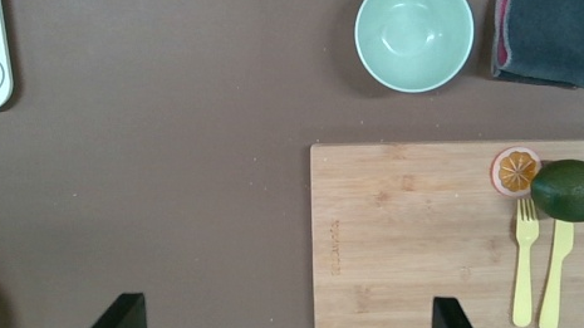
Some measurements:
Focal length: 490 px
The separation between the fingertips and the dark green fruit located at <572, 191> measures 0.424m.
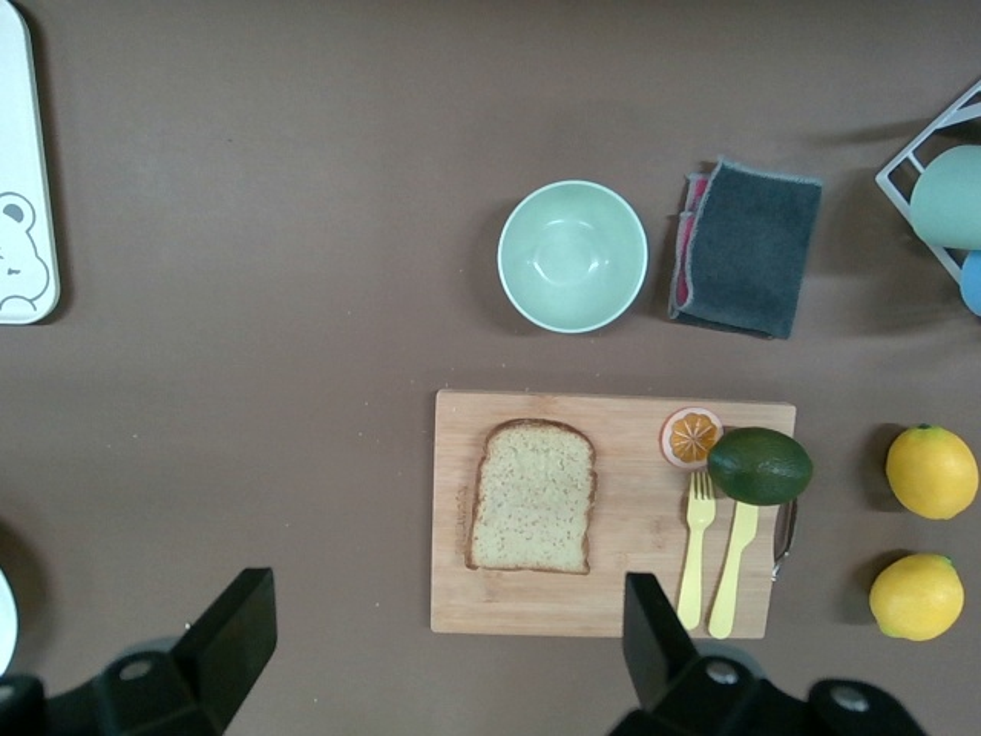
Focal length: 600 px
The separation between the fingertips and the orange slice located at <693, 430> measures 0.416m.
